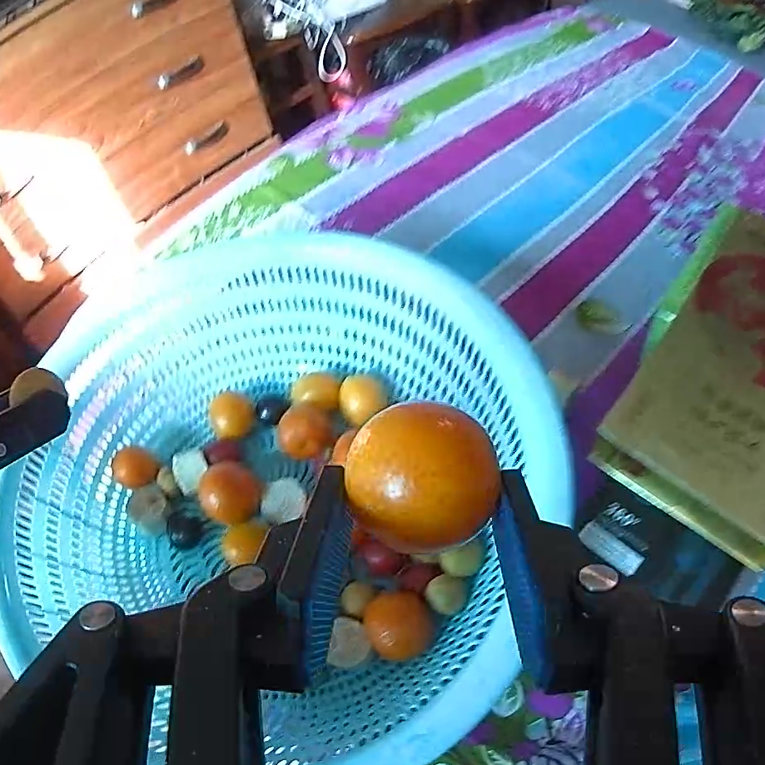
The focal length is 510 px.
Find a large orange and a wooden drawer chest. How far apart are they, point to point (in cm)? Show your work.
Large orange: at (422, 475), depth ≈ 10.2 cm
Wooden drawer chest: at (108, 74), depth ≈ 76.8 cm
Gap in the image plane ≈ 85.8 cm
Depth gap = 76.8 - 10.2 = 66.6 cm
Distance = sqrt(gap in the image plane^2 + depth gap^2) = sqrt(85.8^2 + 66.6^2) = 108.6 cm
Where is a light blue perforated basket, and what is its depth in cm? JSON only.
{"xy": [174, 290], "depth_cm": 33.2}
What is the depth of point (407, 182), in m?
0.532
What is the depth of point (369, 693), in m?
0.243
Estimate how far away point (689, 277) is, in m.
0.326
